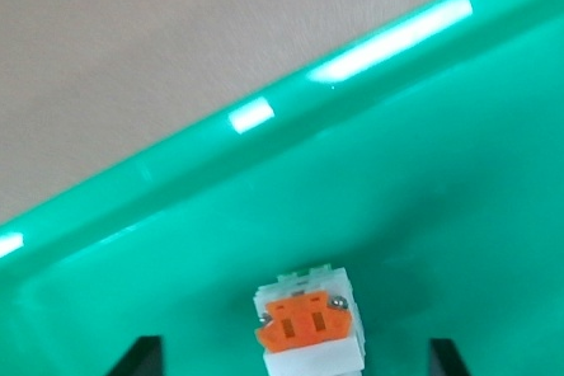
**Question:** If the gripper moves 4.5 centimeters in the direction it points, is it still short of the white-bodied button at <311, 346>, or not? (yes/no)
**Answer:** no

